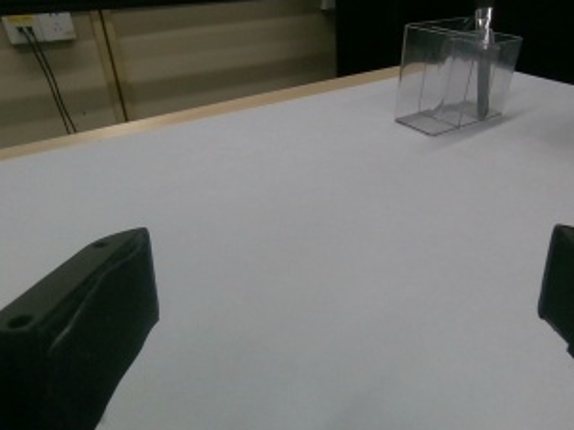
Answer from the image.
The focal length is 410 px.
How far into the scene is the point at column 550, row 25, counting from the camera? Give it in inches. 32.6 inches
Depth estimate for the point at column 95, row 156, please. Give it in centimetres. 38.2 centimetres
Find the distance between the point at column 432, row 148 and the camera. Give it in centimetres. 38.9 centimetres
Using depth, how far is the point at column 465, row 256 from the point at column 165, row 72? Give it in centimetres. 148.2 centimetres
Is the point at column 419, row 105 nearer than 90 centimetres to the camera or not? yes
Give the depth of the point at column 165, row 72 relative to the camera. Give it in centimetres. 151.6 centimetres
